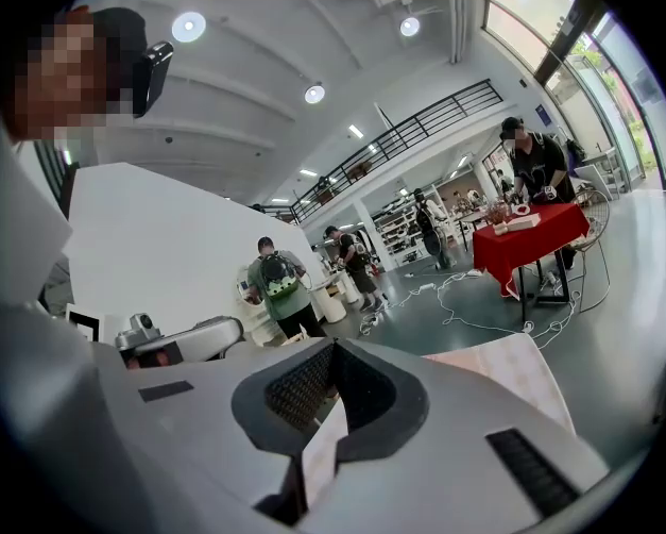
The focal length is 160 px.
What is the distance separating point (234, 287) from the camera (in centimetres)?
210.5

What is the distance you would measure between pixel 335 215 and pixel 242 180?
473.8 centimetres

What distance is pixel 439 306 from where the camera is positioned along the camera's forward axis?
1.742 m

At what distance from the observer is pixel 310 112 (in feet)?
13.688

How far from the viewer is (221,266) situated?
205.6 cm

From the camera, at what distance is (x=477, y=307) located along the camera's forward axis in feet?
4.276

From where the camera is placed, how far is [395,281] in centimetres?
351.4

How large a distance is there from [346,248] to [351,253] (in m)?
0.117

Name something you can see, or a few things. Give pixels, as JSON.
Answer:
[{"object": "cloth", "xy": [513, 381]}]

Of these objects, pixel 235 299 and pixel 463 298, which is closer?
pixel 463 298

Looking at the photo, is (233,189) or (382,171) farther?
(233,189)

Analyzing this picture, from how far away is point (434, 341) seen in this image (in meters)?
1.271

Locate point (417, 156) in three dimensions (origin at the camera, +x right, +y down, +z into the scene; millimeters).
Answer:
(2184, -2814, 3324)

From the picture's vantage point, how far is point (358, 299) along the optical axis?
3554 mm

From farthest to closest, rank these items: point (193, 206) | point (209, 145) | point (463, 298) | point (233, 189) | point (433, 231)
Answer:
point (233, 189) → point (209, 145) → point (433, 231) → point (193, 206) → point (463, 298)

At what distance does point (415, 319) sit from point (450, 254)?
1.782 m

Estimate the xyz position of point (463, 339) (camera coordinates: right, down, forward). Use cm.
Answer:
(110.6, 63.2, 108.1)

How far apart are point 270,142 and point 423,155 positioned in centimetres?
532.3
